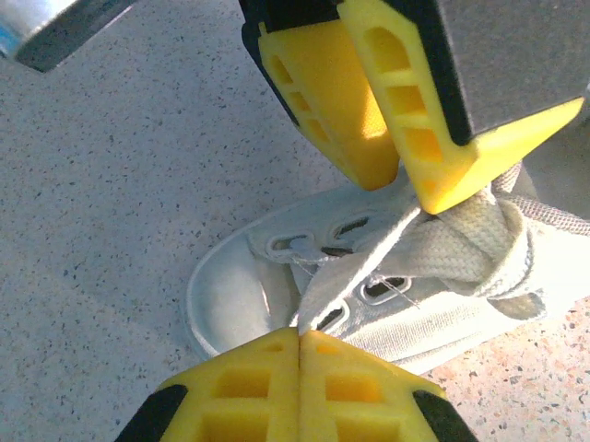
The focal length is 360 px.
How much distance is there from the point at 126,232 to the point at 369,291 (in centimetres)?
18.7

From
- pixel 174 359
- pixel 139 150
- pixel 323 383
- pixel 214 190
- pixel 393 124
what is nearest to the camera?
pixel 323 383

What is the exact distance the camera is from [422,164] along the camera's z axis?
88 mm

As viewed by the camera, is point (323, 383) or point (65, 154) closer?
point (323, 383)

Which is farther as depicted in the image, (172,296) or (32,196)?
(32,196)

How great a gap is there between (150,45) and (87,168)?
121 millimetres

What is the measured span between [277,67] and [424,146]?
5.7 centimetres

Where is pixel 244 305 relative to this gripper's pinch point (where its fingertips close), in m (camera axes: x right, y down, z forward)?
(-0.024, 0.004, 0.069)

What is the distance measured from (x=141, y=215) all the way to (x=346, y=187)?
0.16 meters

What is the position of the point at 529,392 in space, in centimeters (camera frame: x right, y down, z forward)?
(11.0, 8.1, 16.7)

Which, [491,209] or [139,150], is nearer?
[491,209]

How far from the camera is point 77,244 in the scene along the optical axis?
262 millimetres

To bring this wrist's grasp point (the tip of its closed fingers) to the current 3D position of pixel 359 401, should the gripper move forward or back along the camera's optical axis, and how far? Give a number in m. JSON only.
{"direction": "back", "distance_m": 0.022}

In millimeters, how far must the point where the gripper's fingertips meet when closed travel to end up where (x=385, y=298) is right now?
58

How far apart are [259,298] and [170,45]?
0.25 meters

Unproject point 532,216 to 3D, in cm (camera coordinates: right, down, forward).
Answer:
(7.3, -0.1, 11.0)

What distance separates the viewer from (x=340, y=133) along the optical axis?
0.12 metres

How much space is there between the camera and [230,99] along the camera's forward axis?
26.7 centimetres

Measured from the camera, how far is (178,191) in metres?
0.25

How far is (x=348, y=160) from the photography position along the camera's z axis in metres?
0.12

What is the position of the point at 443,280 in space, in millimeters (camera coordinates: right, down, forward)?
(45, 18, 108)

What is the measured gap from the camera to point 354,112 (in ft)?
0.38

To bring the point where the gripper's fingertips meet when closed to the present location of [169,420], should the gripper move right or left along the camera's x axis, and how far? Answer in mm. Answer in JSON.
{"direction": "left", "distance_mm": 21}

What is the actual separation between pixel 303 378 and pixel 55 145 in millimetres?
324

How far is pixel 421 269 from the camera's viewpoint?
0.351 feet

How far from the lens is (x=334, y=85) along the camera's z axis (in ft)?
0.36

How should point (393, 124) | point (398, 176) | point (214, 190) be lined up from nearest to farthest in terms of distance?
1. point (393, 124)
2. point (398, 176)
3. point (214, 190)
